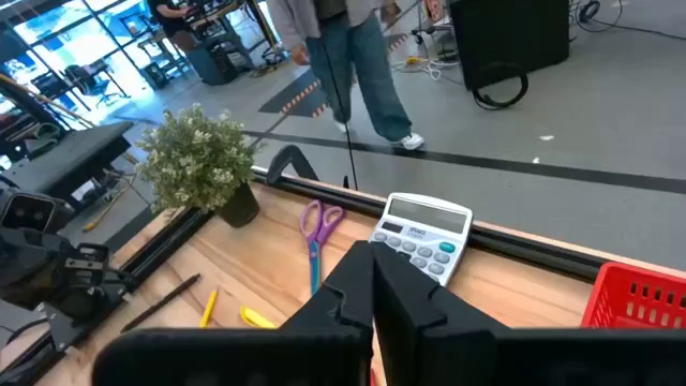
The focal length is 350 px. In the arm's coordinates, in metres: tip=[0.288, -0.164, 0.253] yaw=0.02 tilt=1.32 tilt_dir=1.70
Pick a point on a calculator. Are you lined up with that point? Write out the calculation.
Calculator: at (424, 223)
Going straight down, the gripper lands: below the image
Gap right in the image ≈ 0.004 m
Gap up in the image ≈ 0.243 m
Image right, in the arm's axes = (cos(yaw), sin(yaw)) = (cos(0.02), sin(0.02)) = (1.000, 0.020)
Image up, in the arm's axes = (-sin(yaw), cos(yaw)) = (-0.020, 1.000)
Move = gap right · image right + gap up · image up = 0.004 · (1.000, 0.020) + 0.243 · (-0.020, 1.000) = (-0.001, 0.243) m
Target = tip + move = (0.288, -0.164) + (-0.001, 0.243) = (0.287, 0.079) m
Length of the move = √((-0.001)² + 0.243²) = 0.243 m
Lined up (within 0.02 m)? 0.243 ≥ 0.02, so no
